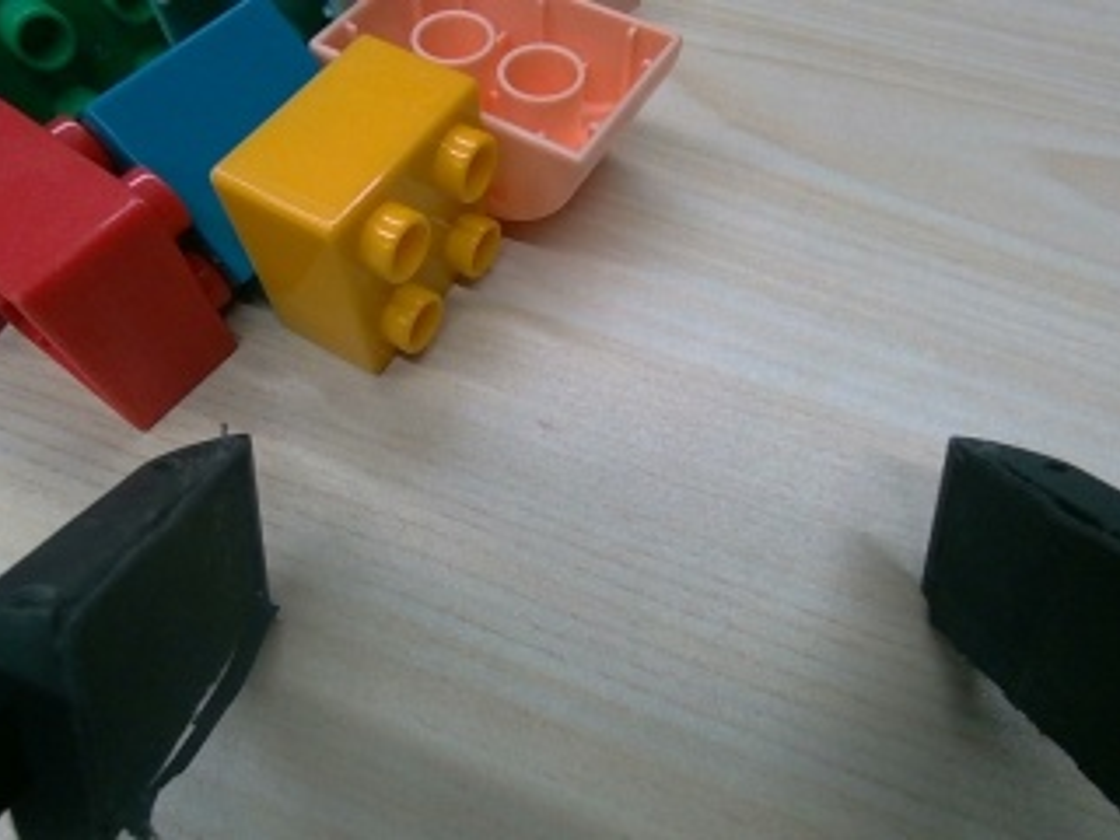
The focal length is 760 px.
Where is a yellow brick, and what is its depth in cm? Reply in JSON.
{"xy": [348, 194], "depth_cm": 8.9}
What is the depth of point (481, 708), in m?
0.093
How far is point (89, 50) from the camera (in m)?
0.125
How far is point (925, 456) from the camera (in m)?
0.109
